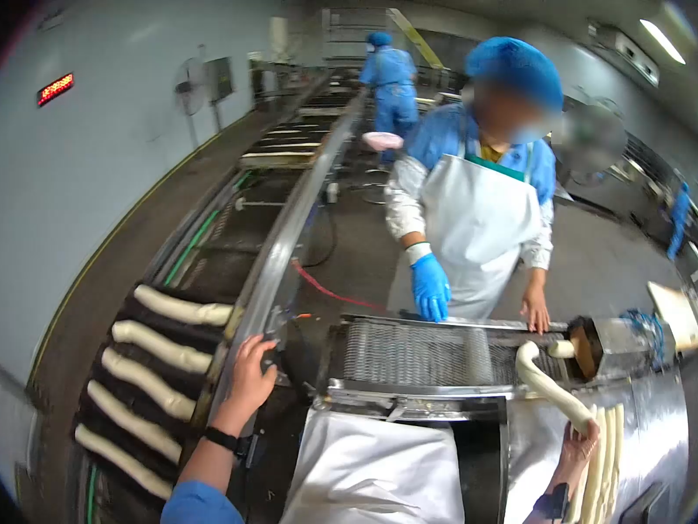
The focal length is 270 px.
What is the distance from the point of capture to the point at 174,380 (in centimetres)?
42.7

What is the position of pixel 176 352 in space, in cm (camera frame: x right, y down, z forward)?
(-37.8, 19.2, 47.4)

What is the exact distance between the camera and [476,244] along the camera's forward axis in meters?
0.632

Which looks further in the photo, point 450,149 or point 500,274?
point 500,274

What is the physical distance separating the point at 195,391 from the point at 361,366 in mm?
371

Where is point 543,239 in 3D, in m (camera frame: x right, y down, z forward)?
(0.605, -0.076, 0.673)

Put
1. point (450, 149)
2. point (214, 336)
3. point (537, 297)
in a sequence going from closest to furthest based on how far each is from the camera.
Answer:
point (214, 336) → point (450, 149) → point (537, 297)

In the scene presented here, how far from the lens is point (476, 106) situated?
0.508 m

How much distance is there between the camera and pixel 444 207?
2.095 feet

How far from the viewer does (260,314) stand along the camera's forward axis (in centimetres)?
63.1

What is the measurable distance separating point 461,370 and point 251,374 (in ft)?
1.540

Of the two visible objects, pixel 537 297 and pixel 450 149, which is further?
pixel 537 297

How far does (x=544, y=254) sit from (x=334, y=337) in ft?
2.299

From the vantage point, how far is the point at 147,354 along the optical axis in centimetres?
45.0

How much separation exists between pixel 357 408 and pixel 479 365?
33.7cm

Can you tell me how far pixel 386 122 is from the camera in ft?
7.233

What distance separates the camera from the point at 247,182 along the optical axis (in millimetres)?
1194

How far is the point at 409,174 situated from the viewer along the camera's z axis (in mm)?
653

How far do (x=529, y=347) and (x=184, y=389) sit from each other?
82.0 centimetres

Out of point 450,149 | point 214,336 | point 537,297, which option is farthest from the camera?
point 537,297

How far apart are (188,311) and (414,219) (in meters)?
0.615

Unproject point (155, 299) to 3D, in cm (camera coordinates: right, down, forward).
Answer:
(-54.6, 9.9, 60.7)
